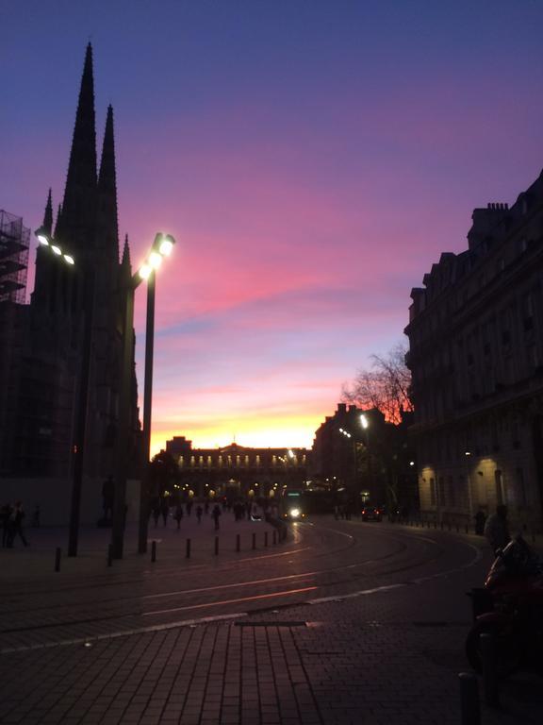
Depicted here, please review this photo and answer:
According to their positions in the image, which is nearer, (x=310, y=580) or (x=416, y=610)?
(x=416, y=610)

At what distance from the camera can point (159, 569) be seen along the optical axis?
1662 cm

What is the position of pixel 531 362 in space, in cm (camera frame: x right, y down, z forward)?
(1560, 3, 3684)

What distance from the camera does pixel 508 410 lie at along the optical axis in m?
37.4

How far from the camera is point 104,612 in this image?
33.7 feet

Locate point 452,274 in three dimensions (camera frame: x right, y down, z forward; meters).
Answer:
(15.22, -7.39, 51.44)

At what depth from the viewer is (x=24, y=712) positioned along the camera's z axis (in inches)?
211

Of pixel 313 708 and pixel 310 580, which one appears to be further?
pixel 310 580

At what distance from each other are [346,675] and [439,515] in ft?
156

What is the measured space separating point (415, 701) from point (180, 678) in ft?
7.84

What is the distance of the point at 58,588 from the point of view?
43.1 feet

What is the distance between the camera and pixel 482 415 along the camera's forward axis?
4191 centimetres

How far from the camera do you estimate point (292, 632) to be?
28.2 ft

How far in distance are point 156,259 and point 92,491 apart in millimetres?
30606

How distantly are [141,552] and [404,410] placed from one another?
1957 inches

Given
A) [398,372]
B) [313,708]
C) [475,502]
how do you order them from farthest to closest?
[398,372]
[475,502]
[313,708]

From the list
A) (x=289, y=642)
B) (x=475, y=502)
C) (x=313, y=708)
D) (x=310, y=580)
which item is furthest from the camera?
(x=475, y=502)

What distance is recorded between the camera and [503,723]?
5113mm

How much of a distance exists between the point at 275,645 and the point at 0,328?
142 ft

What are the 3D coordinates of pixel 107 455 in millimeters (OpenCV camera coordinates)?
(-19812, 11248, 74312)

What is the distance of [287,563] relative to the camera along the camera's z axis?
1845cm

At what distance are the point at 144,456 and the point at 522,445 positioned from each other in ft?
80.2

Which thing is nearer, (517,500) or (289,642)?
(289,642)
